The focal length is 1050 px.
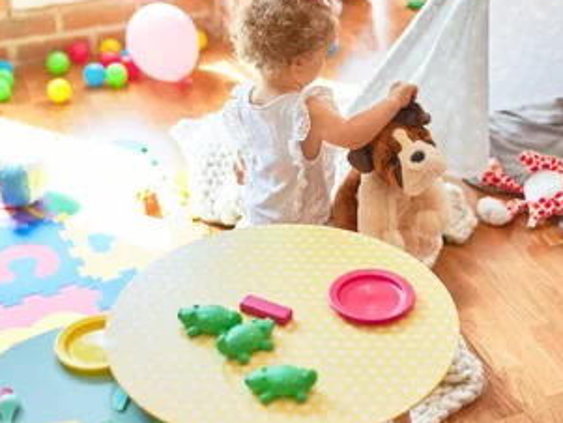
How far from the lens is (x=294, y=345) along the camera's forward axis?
152 centimetres

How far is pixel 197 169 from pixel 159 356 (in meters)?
1.21

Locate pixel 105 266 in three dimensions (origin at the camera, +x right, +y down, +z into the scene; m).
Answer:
(-0.40, 0.13, 2.44)

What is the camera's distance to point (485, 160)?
262 cm

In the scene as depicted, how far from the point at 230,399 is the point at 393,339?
26 centimetres

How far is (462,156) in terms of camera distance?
2.61 metres

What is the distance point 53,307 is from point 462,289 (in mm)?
902

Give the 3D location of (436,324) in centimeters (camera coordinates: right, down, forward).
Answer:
(23, 17, 154)

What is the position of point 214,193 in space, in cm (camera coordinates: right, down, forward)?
(-17, -4, 260)

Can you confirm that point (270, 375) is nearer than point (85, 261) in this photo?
Yes

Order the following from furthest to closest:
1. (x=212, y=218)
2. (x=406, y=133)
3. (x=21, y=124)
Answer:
(x=21, y=124), (x=212, y=218), (x=406, y=133)

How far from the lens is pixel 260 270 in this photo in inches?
66.5

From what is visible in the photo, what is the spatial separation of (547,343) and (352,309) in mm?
738

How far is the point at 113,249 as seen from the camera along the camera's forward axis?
8.22ft

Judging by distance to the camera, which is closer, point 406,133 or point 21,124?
point 406,133

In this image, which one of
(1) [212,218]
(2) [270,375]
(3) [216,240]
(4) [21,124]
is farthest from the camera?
(4) [21,124]

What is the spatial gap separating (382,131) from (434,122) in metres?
0.49

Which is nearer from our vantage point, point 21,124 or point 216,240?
point 216,240

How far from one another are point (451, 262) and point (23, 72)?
167cm

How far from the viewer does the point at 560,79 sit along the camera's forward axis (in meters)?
2.92

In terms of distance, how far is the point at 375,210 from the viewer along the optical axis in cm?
222

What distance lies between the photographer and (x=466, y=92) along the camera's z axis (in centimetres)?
252

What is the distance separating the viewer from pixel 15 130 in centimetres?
306
